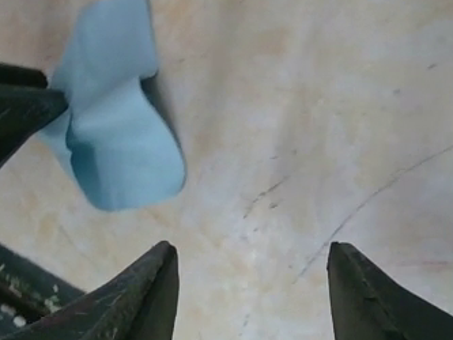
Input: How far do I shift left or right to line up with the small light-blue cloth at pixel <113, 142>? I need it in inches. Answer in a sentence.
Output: Lining my fingers up with the small light-blue cloth at pixel <113, 142> takes a sideways move of 3.3 inches left.
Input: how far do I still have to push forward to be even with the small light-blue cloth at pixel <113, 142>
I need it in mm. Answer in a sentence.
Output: The small light-blue cloth at pixel <113, 142> lies ahead of the gripper tips, along the gripper axis, by 128 millimetres.
